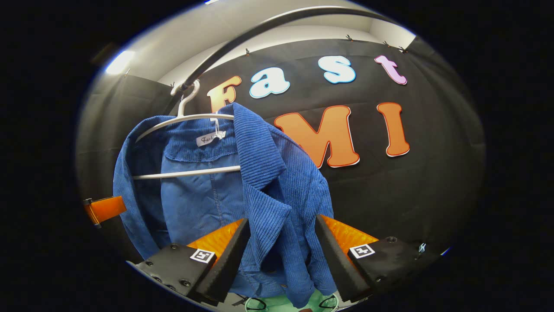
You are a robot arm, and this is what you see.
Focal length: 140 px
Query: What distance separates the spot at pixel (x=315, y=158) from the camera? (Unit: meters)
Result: 0.629 meters
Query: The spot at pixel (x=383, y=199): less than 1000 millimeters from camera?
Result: Yes
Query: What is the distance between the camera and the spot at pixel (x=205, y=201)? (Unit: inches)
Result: 7.9 inches
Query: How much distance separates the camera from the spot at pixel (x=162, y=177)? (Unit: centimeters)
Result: 17.3 centimeters
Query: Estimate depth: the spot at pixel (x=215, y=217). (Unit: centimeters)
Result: 20.3 centimeters
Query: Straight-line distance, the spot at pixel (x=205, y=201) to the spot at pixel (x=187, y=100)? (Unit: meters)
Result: 0.201 meters
